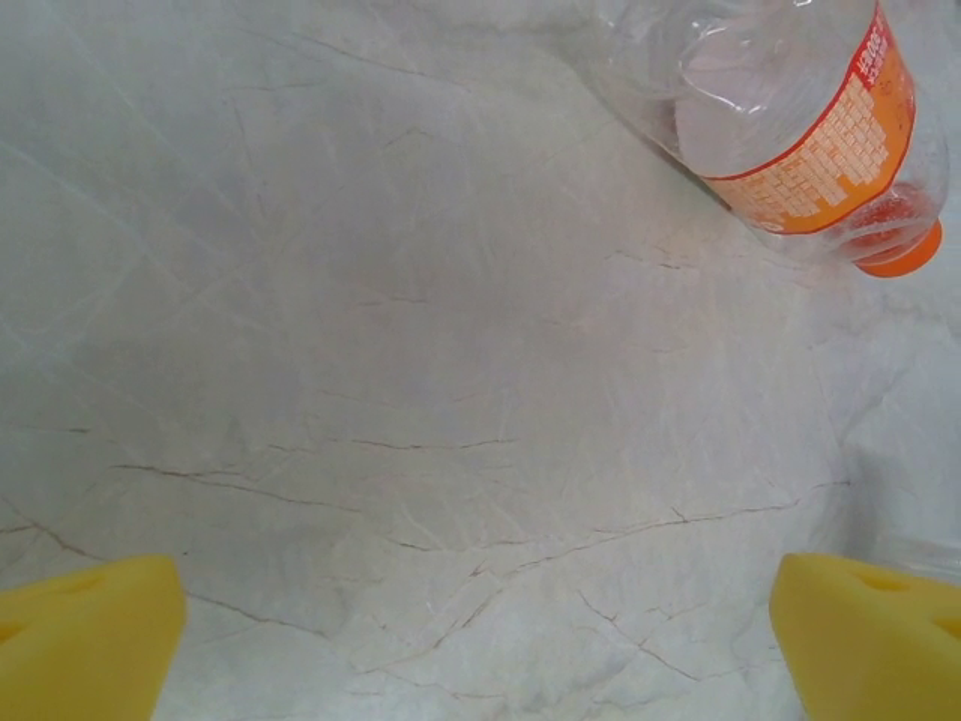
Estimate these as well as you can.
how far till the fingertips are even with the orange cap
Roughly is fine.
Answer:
About 5 inches along the axis.
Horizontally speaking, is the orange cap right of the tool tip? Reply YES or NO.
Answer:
YES
